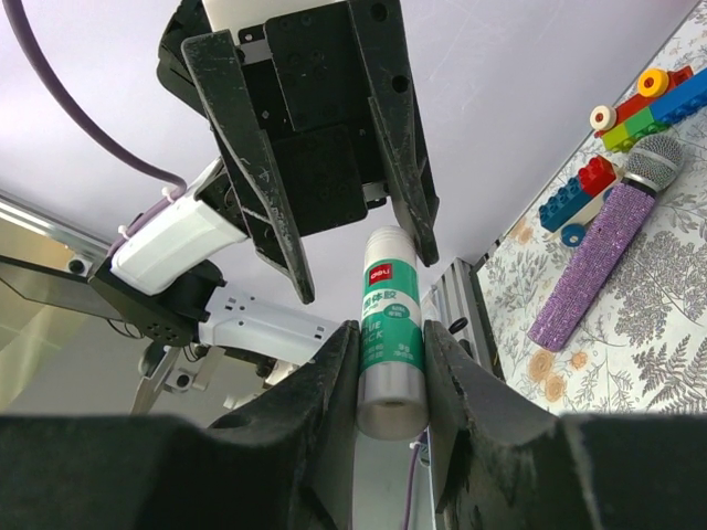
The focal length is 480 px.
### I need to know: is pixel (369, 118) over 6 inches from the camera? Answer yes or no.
yes

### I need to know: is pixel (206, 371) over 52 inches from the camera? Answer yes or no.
no

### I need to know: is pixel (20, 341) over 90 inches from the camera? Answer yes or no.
yes

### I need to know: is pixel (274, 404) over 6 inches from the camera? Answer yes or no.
no

